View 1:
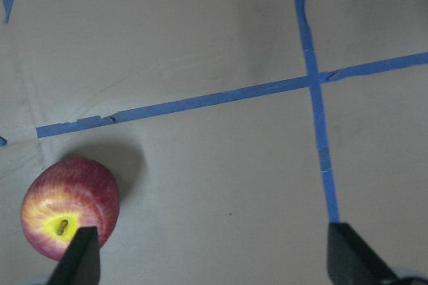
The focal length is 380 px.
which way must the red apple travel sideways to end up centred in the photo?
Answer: right
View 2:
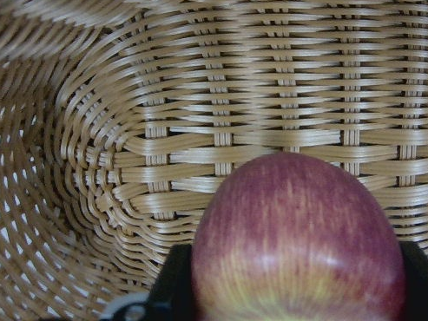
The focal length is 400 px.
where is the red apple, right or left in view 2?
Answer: right
